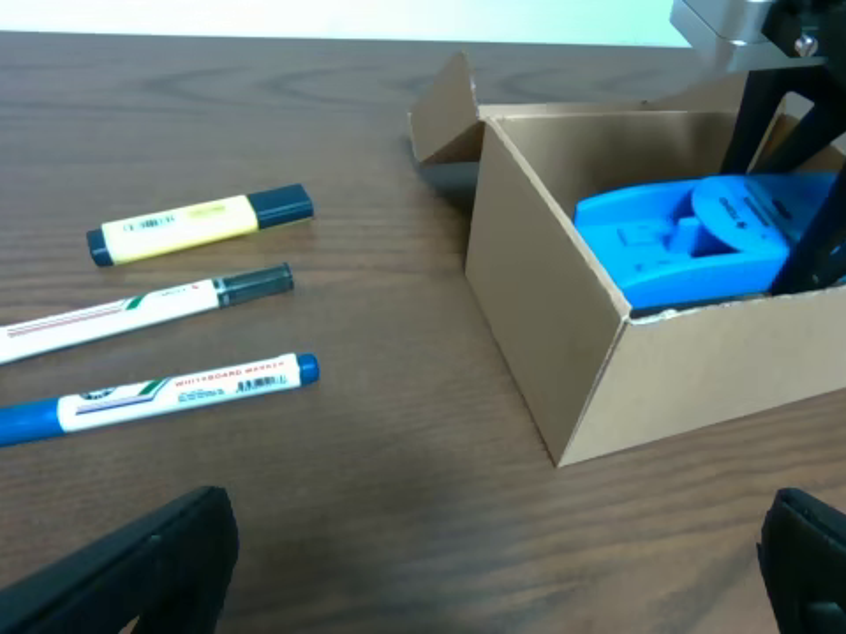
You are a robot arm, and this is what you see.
the white marker @ (x=6, y=344) fingertip range: 259 mm.
the yellow highlighter vs the blue marker @ (x=34, y=421) nearest fingers: The blue marker.
the box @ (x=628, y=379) offset from the jaw tips along pointing direction: 111 mm.
the box side relative to gripper (left/right): Right.
